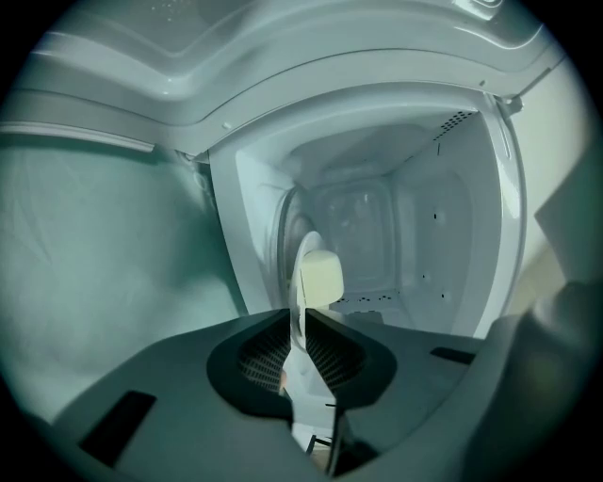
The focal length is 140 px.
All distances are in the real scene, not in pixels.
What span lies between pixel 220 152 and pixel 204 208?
5.3cm

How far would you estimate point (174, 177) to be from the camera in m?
0.085

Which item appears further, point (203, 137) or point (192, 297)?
point (192, 297)

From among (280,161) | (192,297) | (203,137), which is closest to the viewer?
(203,137)

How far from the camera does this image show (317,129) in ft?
0.266

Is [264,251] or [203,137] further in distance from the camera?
[264,251]

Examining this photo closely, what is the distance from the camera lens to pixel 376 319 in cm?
24.7

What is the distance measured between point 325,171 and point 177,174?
240 millimetres

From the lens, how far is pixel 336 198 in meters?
0.301

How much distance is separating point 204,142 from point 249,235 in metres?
0.074

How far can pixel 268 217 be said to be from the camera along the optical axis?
12.3 centimetres

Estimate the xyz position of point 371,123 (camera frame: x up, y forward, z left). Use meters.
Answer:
(0.081, 0.076, -0.049)

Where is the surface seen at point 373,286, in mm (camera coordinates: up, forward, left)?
(-115, 323, -180)

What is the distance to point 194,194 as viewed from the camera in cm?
10.3

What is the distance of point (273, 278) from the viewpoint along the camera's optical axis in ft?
0.400

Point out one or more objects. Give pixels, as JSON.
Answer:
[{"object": "white plate", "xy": [298, 275]}]

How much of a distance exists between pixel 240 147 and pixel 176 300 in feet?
0.394

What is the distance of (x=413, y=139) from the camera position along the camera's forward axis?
0.101m
